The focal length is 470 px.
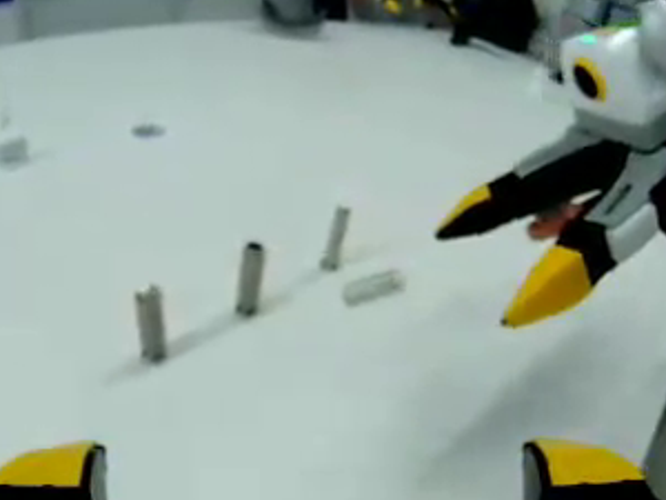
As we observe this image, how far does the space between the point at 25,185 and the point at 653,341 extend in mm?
639

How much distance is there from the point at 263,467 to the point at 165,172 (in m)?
0.325

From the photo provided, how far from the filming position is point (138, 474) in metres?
0.214

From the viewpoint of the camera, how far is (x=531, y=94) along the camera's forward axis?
1.110m

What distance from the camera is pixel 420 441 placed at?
26.8 cm

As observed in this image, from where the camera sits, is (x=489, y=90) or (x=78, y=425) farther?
(x=489, y=90)

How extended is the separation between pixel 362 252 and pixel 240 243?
4.18 inches

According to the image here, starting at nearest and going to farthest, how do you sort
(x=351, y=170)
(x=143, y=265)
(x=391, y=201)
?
(x=143, y=265), (x=391, y=201), (x=351, y=170)

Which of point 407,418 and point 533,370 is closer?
point 407,418

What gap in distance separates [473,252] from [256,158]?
10.04 inches

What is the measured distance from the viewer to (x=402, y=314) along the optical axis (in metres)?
0.358

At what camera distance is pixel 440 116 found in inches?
30.03

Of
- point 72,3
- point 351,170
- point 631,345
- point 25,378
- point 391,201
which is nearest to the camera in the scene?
point 25,378

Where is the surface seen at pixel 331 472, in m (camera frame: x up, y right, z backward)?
(-0.124, 0.001, -0.242)

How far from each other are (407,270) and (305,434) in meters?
0.189

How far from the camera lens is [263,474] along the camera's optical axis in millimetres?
233

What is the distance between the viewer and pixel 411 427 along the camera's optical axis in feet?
0.904

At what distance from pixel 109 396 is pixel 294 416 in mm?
111

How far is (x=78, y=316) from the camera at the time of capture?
287mm

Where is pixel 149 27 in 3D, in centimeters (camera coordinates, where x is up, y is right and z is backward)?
(52.3, -42.9, -96.3)

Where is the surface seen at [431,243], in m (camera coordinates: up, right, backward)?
(0.006, 0.095, -0.444)

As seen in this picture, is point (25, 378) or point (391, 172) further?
point (391, 172)

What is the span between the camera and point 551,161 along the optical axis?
0.913 feet
